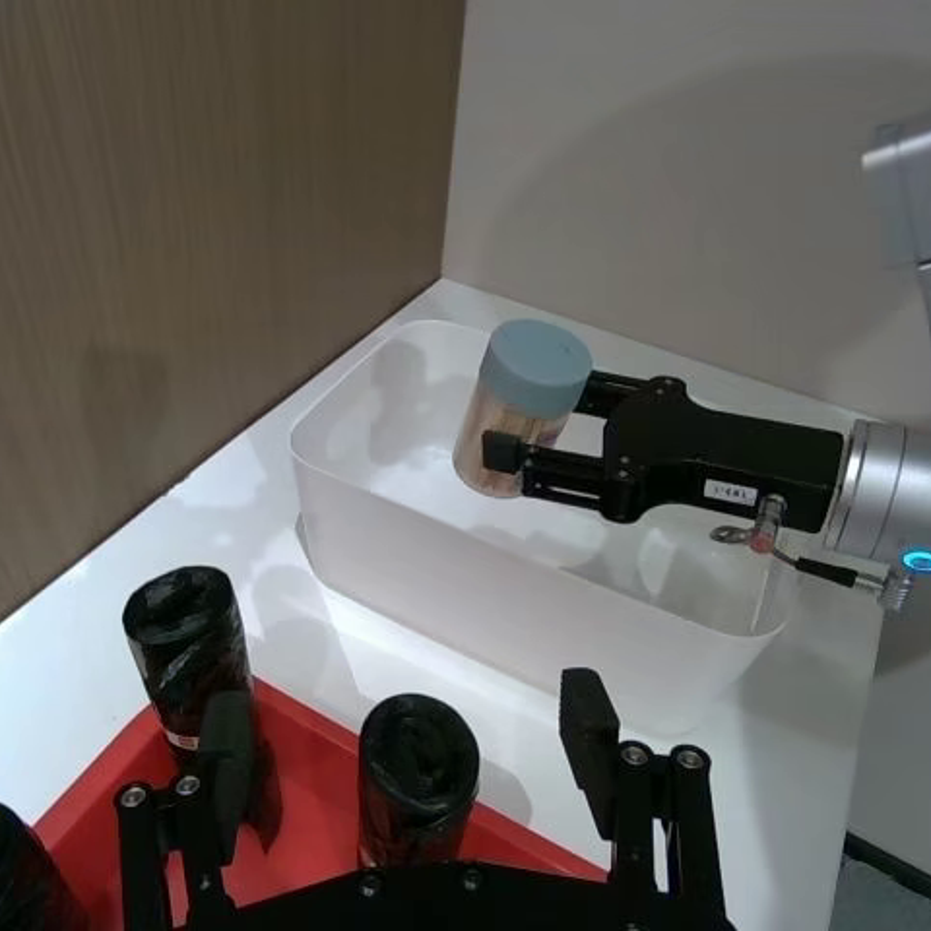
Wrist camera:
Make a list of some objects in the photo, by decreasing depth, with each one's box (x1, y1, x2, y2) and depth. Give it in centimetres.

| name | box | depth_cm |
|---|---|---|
| red tray | [35, 681, 603, 931] | 38.8 |
| white plastic bin | [291, 322, 795, 735] | 37.5 |
| black wrapped bottle | [359, 694, 479, 867] | 26.7 |

